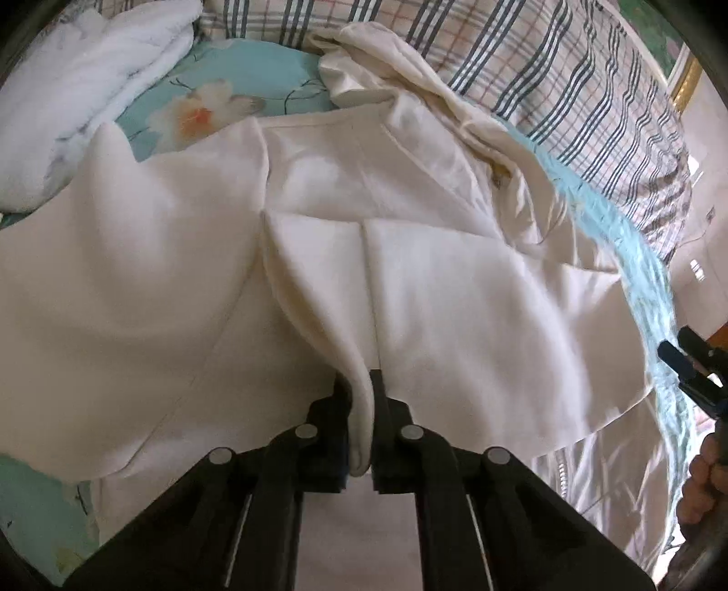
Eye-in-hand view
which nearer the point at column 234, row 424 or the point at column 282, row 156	the point at column 234, row 424
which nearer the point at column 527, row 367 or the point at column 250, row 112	the point at column 527, row 367
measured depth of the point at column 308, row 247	134 mm
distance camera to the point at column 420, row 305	145 mm
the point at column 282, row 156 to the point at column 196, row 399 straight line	146 mm
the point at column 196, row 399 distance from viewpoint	92 mm
